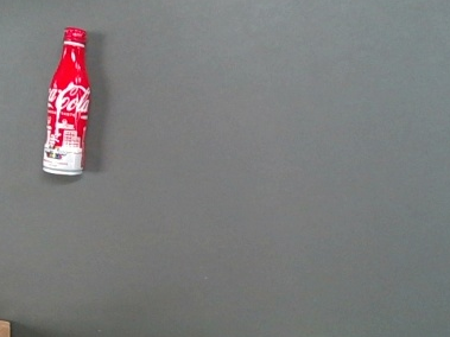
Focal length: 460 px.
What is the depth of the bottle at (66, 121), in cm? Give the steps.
True span: about 18.5 cm
Edges: (62, 173), (75, 27)
Span in the image = sqrt((75 - 62)^2 + (173 - 27)^2) = 147 px
Depth = focal length * true span / span in the image = 460 * 18.5 / 147 = 57.9 cm
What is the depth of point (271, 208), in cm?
65.0
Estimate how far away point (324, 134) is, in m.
0.632
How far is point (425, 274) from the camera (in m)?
0.668
